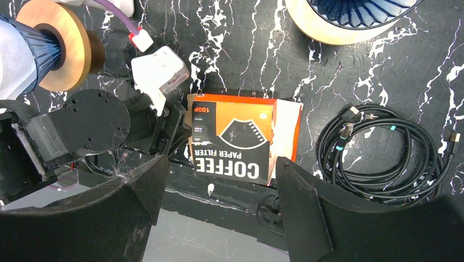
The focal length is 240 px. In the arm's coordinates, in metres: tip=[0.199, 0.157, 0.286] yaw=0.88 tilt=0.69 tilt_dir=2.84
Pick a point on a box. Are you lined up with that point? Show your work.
Box: at (245, 127)
Where the gripper would land if lowered vertically: (268, 110)
Error right in the image ≈ -0.033 m
Error up in the image ≈ -0.029 m
Image right, in the arm's axes = (cos(yaw), sin(yaw)) = (cos(0.88), sin(0.88)) = (0.637, 0.771)
Image up, in the arm's axes = (-sin(yaw), cos(yaw)) = (-0.771, 0.637)
Move = error right * image right + error up * image up = -0.033 * (0.637, 0.771) + (-0.029) * (-0.771, 0.637) = (0.001, -0.044) m
New position = tip + move = (0.199, 0.157) + (0.001, -0.044) = (0.200, 0.113) m
Length of the move = sqrt(0.001^2 + (-0.044)^2) = 0.044 m
Lined up (within 0.02 m)? 0.044 >= 0.02, so no
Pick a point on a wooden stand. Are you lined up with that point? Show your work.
Wooden stand: at (326, 33)
Where the gripper would land if lowered vertically: (268, 110)
Error right in the image ≈ 0.066 m
Error up in the image ≈ 0.092 m
Image right, in the arm's axes = (cos(yaw), sin(yaw)) = (cos(0.88), sin(0.88)) = (0.637, 0.771)
Image up, in the arm's axes = (-sin(yaw), cos(yaw)) = (-0.771, 0.637)
Move = error right * image right + error up * image up = 0.066 * (0.637, 0.771) + 0.092 * (-0.771, 0.637) = (-0.029, 0.109) m
New position = tip + move = (0.199, 0.157) + (-0.029, 0.109) = (0.170, 0.266) m
Length of the move = sqrt((-0.029)^2 + 0.109^2) = 0.113 m
Lined up (within 0.02 m)? 0.113 >= 0.02, so no
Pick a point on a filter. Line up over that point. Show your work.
Filter: at (29, 46)
Where the gripper would land if lowered vertically: (268, 110)
Error right in the image ≈ -0.242 m
Error up in the image ≈ 0.083 m
Image right, in the arm's axes = (cos(yaw), sin(yaw)) = (cos(0.88), sin(0.88)) = (0.637, 0.771)
Image up, in the arm's axes = (-sin(yaw), cos(yaw)) = (-0.771, 0.637)
Move = error right * image right + error up * image up = -0.242 * (0.637, 0.771) + 0.083 * (-0.771, 0.637) = (-0.218, -0.134) m
New position = tip + move = (0.199, 0.157) + (-0.218, -0.134) = (-0.019, 0.023) m
Length of the move = sqrt((-0.218)^2 + (-0.134)^2) = 0.256 m
Lined up already (within 0.02 m)? 0.256 >= 0.02, so no
